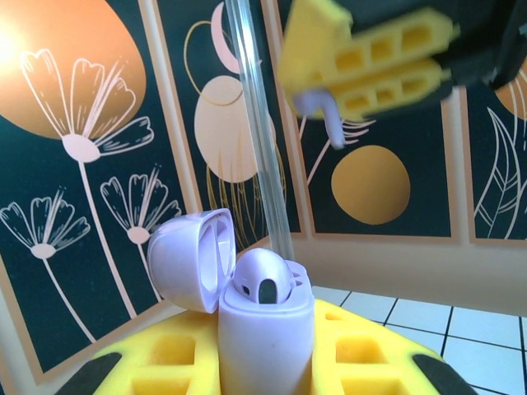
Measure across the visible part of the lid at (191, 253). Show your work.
True size ≈ 2.2 cm
Edges: (188, 215), (196, 310)
Size in pixels = √((196 − 188)² + (310 − 215)²) = 95 px
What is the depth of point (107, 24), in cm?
53.7
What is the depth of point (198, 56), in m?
0.696
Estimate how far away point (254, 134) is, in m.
0.836
